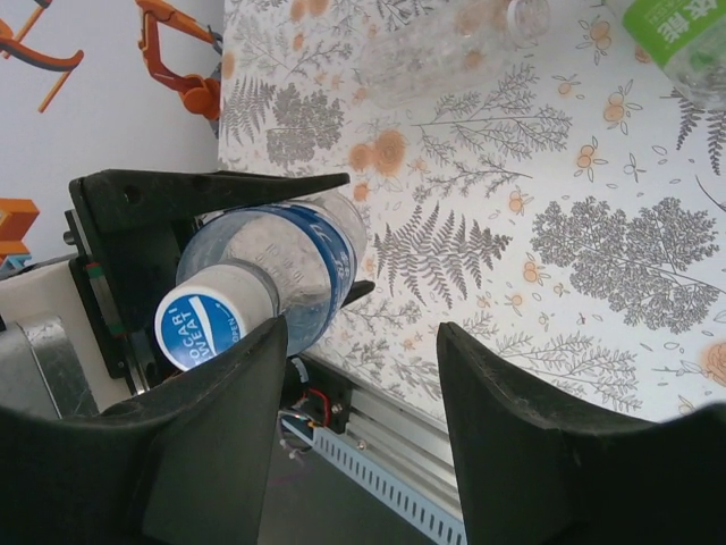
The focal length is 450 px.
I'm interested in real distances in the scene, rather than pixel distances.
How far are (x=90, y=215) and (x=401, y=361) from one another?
35.9 cm

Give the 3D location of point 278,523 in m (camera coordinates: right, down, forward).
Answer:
(-0.130, 0.378, 0.662)

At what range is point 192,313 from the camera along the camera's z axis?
0.13 m

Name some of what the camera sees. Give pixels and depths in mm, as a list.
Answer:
- cap (204,329): 129 mm

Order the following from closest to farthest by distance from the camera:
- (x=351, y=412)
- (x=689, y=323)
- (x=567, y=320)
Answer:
(x=689, y=323) < (x=567, y=320) < (x=351, y=412)

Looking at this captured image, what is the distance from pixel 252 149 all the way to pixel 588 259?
1.584 feet

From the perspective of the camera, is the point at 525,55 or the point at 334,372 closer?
the point at 525,55

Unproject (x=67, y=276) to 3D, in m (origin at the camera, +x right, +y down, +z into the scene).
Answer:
(-0.111, 0.002, 0.164)

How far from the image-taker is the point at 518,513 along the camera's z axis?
7.1cm

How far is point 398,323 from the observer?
471 millimetres

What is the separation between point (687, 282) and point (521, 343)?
12.9 cm

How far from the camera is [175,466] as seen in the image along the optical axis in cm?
6.3

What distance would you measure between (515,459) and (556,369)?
318 millimetres

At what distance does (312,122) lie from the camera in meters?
0.55

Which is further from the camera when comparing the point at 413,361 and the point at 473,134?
the point at 413,361

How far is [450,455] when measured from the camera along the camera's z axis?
1.430 ft

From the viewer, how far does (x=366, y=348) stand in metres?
0.51

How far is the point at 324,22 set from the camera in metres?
0.52
